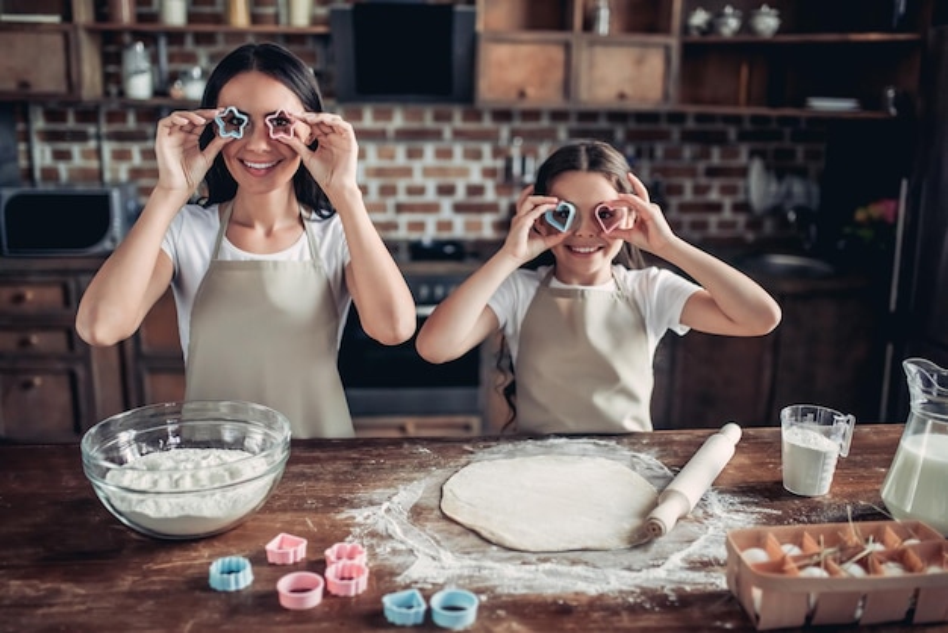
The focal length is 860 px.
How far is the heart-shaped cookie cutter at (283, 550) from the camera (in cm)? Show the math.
Opposite edges: (264, 548), (306, 548)
True size parallel to the image plane ≈ 5.4 cm
Size in pixels = 306 − 264 = 42 px
Depth = focal length × true size / size in pixels = 860 × 5.4 / 42 = 110.6 cm
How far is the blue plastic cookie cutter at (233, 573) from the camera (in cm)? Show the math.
Opposite edges: (208, 574), (253, 574)
True size parallel to the image plane ≈ 5.5 cm
Size in pixels = 253 − 208 = 45 px
Depth = focal length × true size / size in pixels = 860 × 5.5 / 45 = 105.1 cm
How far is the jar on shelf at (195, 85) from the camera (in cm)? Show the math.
Opposite edges: (195, 65), (195, 101)
True size parallel to the image plane ≈ 14.2 cm
Size in pixels = 101 − 65 = 36 px
Depth = focal length × true size / size in pixels = 860 × 14.2 / 36 = 339.2 cm
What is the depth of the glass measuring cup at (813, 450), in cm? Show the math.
Opposite edges: (817, 405), (817, 497)
True size parallel to the image plane ≈ 14.3 cm
Size in pixels = 497 − 405 = 92 px
Depth = focal length × true size / size in pixels = 860 × 14.3 / 92 = 133.7 cm
